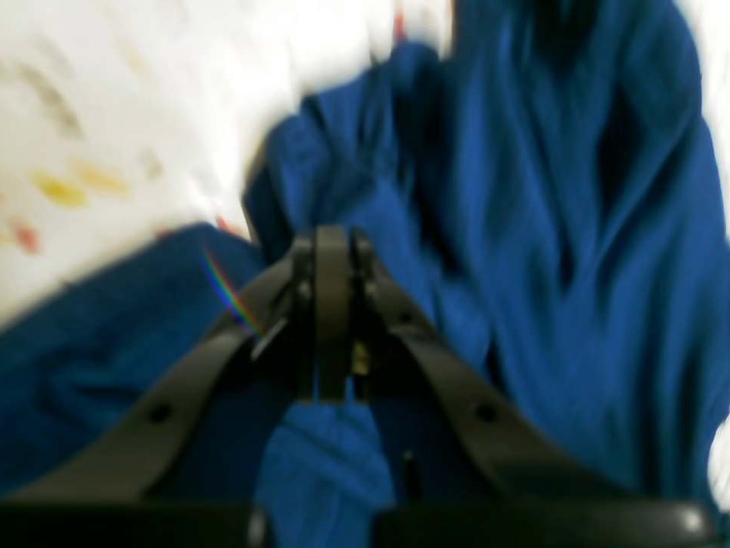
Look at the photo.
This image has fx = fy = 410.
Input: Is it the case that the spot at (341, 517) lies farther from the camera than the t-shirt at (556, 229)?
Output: No
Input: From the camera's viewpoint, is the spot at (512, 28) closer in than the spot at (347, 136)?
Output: No
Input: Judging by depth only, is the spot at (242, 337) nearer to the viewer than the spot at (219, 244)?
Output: Yes
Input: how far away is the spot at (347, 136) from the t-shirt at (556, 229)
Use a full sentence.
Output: distance from the t-shirt at (556, 229) to the spot at (347, 136) is roughly 13.0 centimetres
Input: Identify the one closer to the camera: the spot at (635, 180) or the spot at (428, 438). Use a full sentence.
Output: Between the spot at (635, 180) and the spot at (428, 438), the one that comes first in depth is the spot at (428, 438).
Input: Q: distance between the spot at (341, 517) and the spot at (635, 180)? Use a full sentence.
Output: The 3D distance between the spot at (341, 517) and the spot at (635, 180) comes to 25.2 centimetres.
